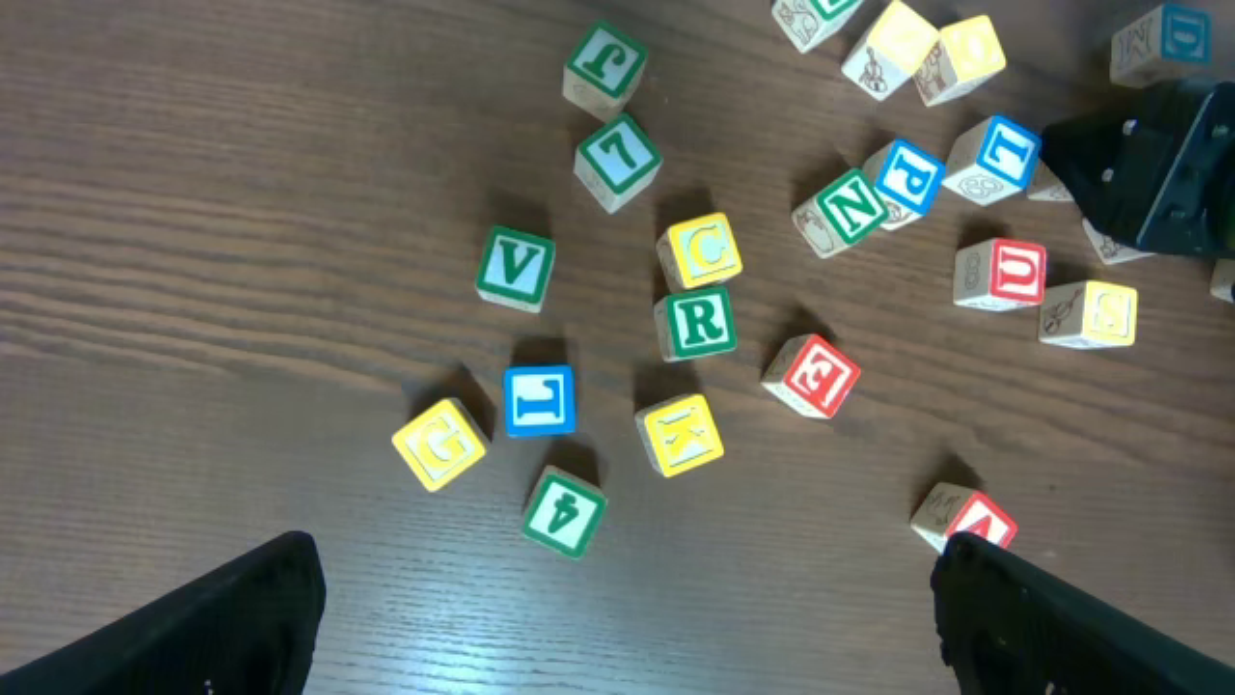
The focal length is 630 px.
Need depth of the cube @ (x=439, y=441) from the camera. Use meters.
0.271
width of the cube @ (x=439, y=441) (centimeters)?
3.2
